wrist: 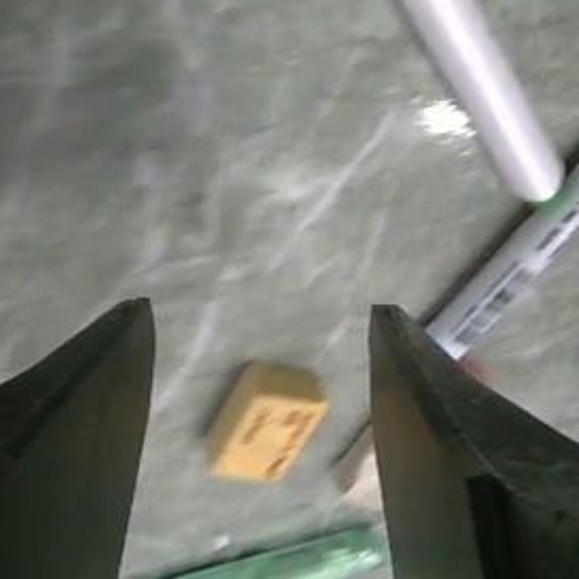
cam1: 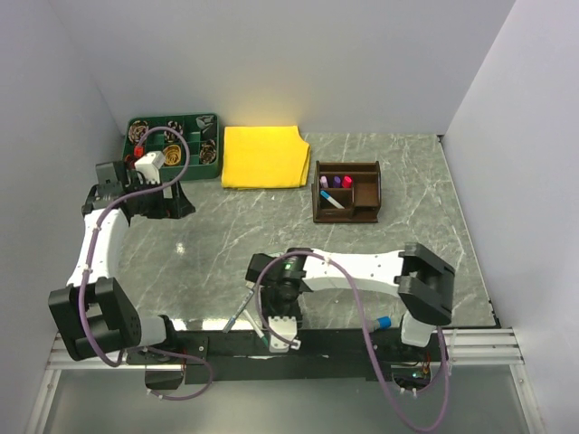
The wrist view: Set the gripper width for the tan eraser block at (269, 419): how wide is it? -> ~2.5 centimetres
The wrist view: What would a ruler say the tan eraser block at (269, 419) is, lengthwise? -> ~3.5 centimetres
